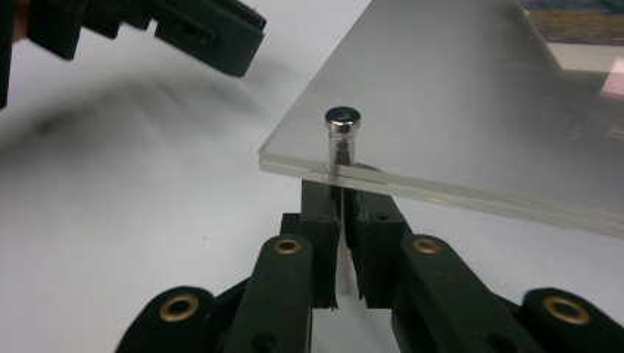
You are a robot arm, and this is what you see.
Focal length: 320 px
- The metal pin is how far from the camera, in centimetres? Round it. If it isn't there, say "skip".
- around 8 centimeters
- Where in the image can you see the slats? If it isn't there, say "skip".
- skip
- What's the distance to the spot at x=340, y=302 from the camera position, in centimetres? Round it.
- around 10 centimeters
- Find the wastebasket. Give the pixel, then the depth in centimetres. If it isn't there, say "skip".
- skip
